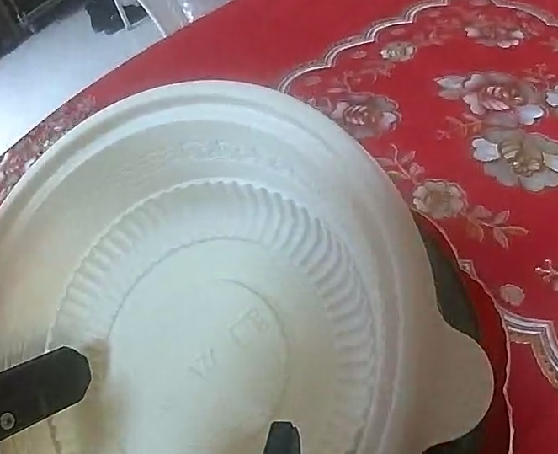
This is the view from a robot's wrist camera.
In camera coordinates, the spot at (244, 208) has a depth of 16.1 cm.
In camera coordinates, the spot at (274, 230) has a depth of 15.7 cm.
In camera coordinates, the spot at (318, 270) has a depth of 14.6 cm.
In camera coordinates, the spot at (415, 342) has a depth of 10.0 cm.
